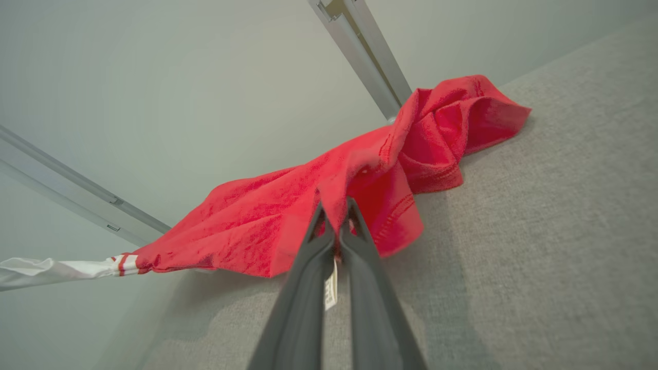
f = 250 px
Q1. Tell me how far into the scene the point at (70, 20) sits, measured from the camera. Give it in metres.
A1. 0.505 m from the camera.

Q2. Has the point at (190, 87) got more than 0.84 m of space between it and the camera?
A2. Nope

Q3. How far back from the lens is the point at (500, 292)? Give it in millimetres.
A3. The camera is 130 mm from the point at (500, 292).

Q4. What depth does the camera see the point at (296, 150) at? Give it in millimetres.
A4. 670 mm, roughly.

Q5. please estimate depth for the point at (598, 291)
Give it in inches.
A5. That's 4.2 in.

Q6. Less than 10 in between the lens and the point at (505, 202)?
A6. Yep

